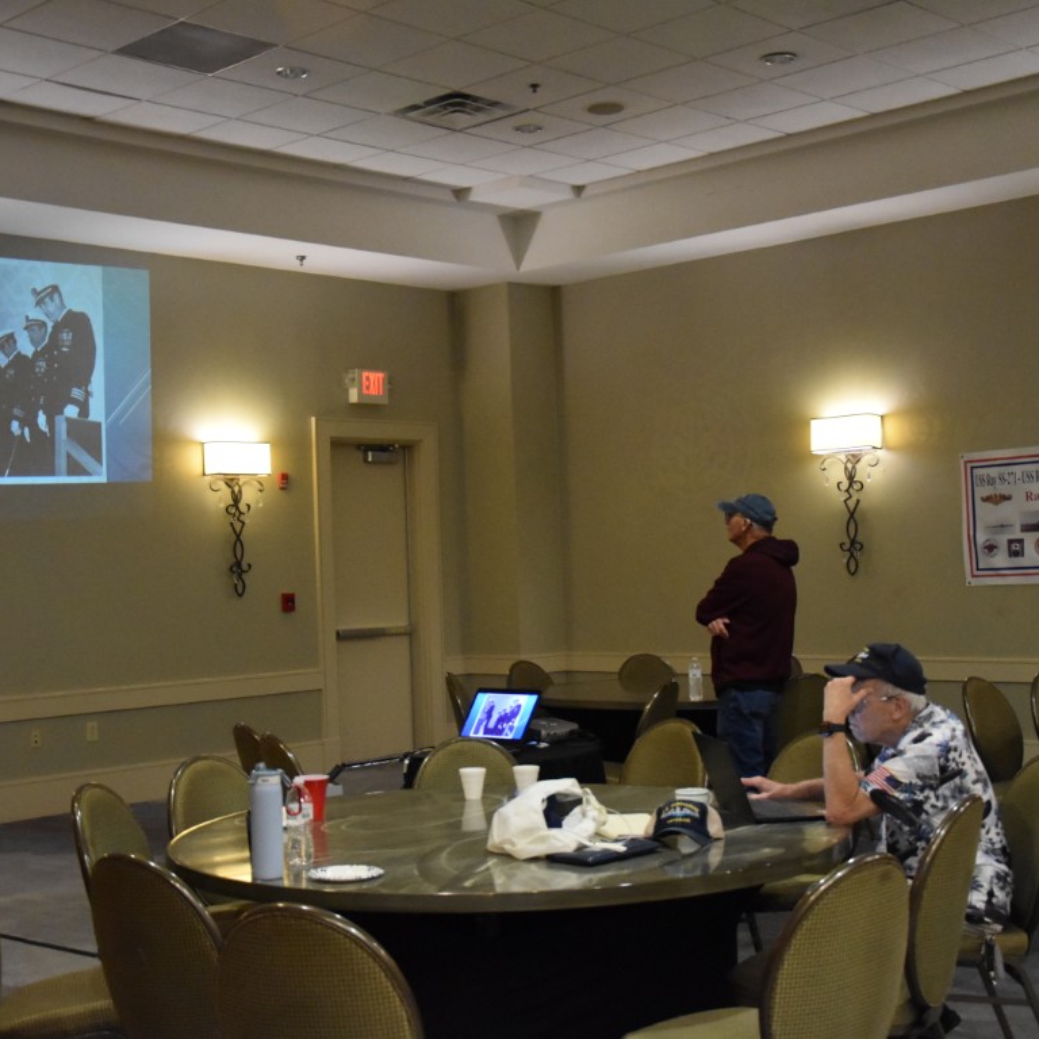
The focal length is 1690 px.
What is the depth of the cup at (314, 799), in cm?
473.5
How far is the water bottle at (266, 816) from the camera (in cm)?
393.5
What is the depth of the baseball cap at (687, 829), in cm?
412.7
